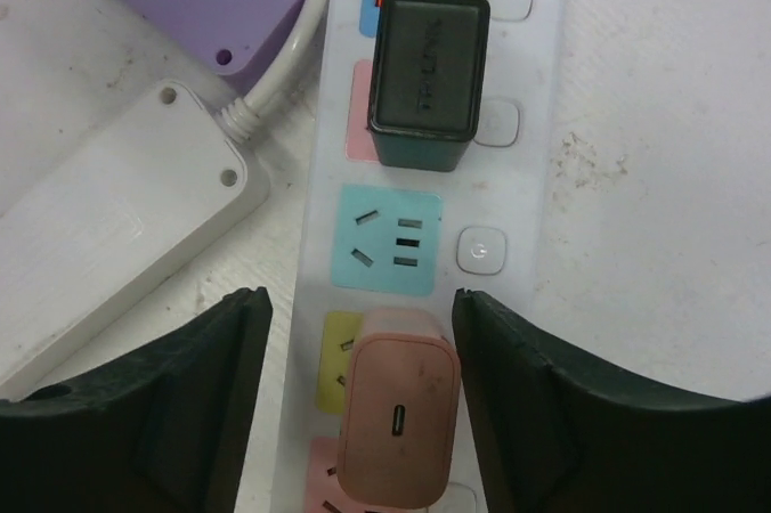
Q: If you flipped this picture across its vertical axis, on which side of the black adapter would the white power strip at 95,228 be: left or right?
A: Right.
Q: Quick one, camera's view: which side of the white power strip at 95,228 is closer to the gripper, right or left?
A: Right.
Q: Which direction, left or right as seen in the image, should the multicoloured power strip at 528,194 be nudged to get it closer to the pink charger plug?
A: Left.
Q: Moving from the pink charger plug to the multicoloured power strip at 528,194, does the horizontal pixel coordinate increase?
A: Yes.
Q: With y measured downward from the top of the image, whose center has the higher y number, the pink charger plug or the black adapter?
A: The pink charger plug.
